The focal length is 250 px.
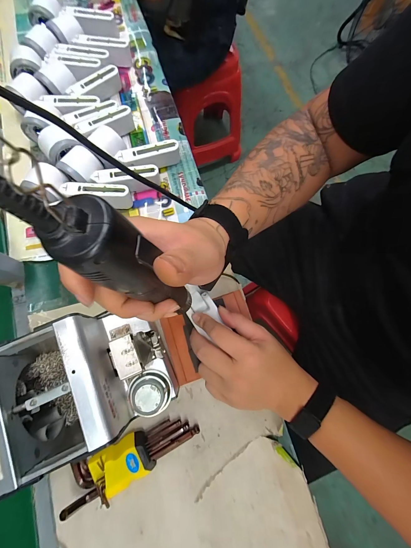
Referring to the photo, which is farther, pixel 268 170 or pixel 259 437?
pixel 259 437

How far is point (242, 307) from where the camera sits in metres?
0.369

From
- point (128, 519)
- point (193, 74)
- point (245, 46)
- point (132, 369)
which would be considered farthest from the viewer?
point (245, 46)

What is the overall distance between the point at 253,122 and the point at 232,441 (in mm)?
1690

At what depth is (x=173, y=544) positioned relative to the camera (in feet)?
1.064

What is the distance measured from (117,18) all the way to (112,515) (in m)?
0.948

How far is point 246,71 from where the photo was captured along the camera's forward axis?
1692mm

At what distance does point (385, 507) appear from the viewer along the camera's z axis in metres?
0.235

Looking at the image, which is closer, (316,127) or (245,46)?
(316,127)

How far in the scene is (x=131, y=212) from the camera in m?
0.438

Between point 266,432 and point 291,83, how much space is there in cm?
214.6

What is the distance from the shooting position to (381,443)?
24.9 centimetres

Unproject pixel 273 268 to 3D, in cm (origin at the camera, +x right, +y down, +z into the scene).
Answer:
(13.6, -1.1, 49.1)

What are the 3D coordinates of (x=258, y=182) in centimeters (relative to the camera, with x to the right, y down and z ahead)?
(5.7, -9.8, 26.4)

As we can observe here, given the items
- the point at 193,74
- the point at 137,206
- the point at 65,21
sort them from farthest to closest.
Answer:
the point at 193,74, the point at 65,21, the point at 137,206

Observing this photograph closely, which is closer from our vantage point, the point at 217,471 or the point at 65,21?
the point at 217,471

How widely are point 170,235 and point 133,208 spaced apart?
0.936ft

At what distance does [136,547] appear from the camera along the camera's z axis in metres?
0.319

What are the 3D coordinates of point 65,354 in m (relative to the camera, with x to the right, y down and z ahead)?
(-0.133, 0.076, 0.233)

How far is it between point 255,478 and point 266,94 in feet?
6.509

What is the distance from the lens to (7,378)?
0.251 metres

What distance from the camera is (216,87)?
1010mm

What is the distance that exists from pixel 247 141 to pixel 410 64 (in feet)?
4.597
